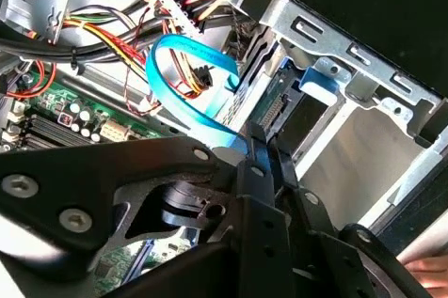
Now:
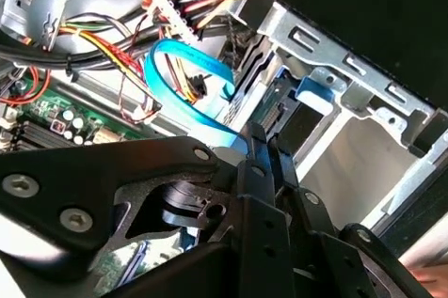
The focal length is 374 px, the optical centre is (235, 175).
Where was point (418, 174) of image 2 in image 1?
[425, 164]
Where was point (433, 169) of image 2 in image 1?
[440, 159]
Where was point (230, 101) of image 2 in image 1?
[234, 92]
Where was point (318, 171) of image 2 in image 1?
[324, 162]
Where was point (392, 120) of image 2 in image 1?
[397, 110]
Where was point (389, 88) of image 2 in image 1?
[394, 78]
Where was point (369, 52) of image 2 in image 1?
[373, 41]
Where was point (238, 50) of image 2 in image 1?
[243, 40]
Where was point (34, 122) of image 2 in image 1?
[41, 115]
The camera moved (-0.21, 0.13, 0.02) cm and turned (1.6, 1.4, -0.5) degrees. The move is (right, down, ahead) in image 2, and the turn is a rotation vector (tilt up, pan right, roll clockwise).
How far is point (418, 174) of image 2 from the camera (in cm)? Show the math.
In image 1: (425, 164)
Lens distortion: small
With the camera's turn undone = (425, 164) rotated by (-1.6, -1.4, 0.5) degrees = (414, 176)
Disparity in x = 414 − 418 = -4 px, too small to triangulate
Depth by eye ≈ 17.0 cm
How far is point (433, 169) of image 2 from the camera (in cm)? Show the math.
In image 1: (440, 159)
Lens distortion: small
With the camera's turn undone = (440, 159) rotated by (-1.6, -1.4, 0.5) degrees = (428, 171)
Disparity in x = 428 − 433 = -5 px, too small to triangulate
Depth by eye ≈ 16.7 cm
